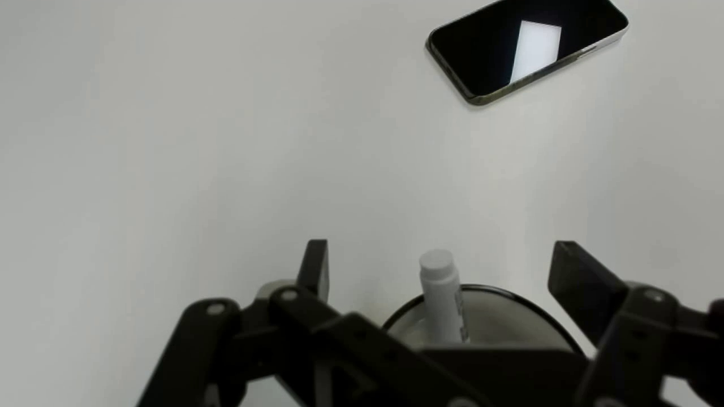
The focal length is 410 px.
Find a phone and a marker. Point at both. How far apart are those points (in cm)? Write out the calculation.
Phone: at (516, 40), depth ≈ 32.4 cm
Marker: at (445, 327), depth ≈ 16.3 cm
Gap across the image ≈ 19.7 cm
Depth gap = 32.4 − 16.3 = 16.1 cm
Total distance = √(gap across the image² + depth gap²) = √(19.7² + 16.1²) = 25.4 cm
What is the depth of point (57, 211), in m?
0.289
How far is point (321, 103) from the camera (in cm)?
31.6
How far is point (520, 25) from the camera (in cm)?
32.9
